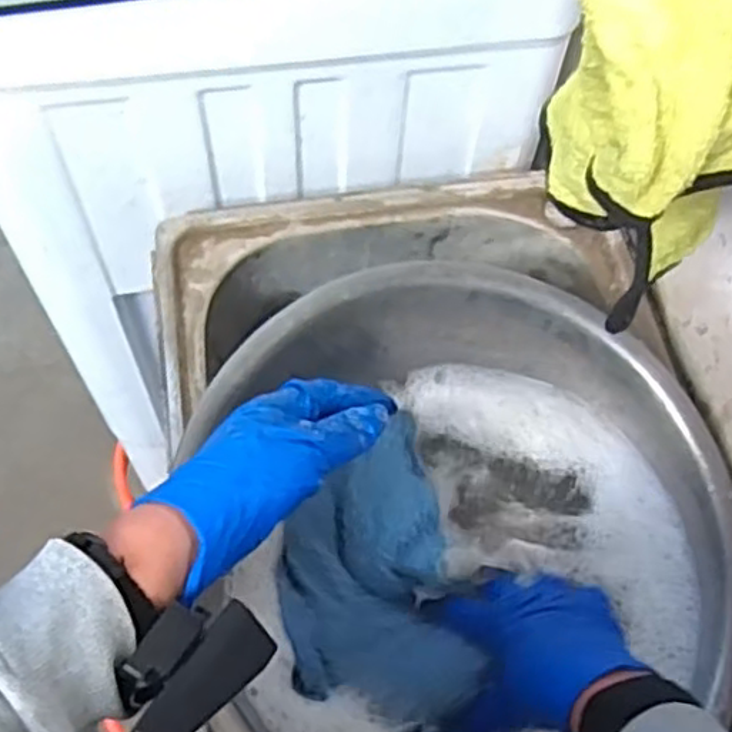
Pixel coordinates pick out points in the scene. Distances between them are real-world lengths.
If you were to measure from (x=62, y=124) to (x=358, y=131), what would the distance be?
219 millimetres

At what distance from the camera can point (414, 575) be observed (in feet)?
1.870

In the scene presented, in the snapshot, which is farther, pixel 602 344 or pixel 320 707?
pixel 602 344

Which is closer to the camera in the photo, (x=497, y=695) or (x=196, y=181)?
(x=497, y=695)

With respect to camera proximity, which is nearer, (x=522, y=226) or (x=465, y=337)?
(x=465, y=337)

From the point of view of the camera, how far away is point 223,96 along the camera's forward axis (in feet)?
2.132

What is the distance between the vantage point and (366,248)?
2.370 ft

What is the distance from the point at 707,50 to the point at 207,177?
0.487 metres

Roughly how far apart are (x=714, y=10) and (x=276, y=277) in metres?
0.477

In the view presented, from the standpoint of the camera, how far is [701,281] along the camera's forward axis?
1.987 ft

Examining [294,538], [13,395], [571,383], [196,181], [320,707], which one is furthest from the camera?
[13,395]

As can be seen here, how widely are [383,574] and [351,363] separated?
153 mm

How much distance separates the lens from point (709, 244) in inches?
23.20

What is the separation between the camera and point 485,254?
30.27 inches

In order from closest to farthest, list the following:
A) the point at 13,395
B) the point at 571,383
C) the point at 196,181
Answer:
the point at 571,383 < the point at 196,181 < the point at 13,395

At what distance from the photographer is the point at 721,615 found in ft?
1.776

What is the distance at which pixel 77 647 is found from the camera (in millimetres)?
322

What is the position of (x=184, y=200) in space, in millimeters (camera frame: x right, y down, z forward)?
(-147, -133, 732)

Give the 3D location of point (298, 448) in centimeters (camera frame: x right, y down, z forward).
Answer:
(-3.1, 3.9, 40.3)

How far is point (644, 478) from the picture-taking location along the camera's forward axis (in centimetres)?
60.6

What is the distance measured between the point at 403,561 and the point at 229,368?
6.80 inches

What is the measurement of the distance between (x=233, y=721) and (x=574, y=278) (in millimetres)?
452

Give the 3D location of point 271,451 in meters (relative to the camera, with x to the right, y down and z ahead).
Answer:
(-0.043, 0.040, 0.396)
